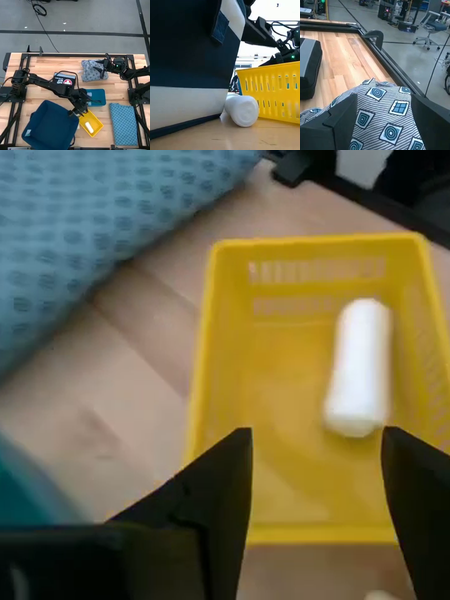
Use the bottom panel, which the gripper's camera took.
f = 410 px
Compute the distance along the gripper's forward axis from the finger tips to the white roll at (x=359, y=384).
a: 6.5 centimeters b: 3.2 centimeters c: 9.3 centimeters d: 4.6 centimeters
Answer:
c: 9.3 centimeters
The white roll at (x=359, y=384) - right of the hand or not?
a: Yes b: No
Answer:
a: Yes
